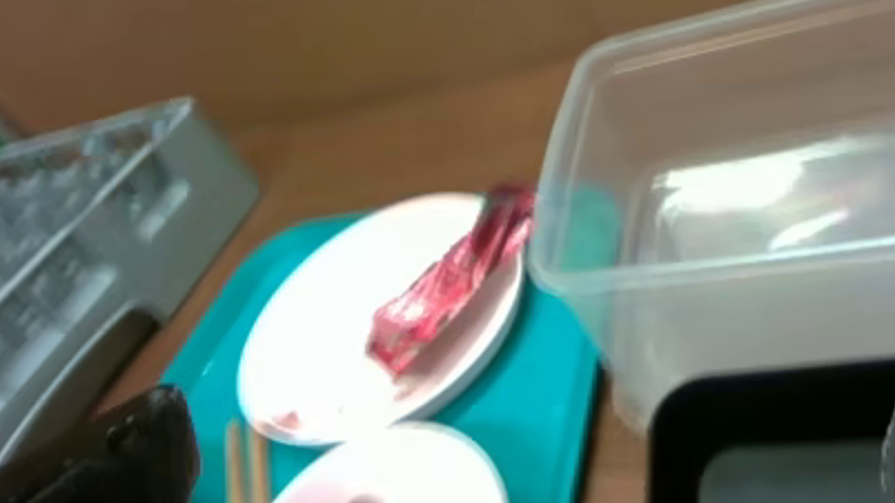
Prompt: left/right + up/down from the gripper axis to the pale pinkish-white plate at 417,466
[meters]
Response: 0.055 meters to the left / 0.187 meters down

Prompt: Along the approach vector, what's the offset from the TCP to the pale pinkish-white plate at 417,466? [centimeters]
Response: 16.5 centimeters

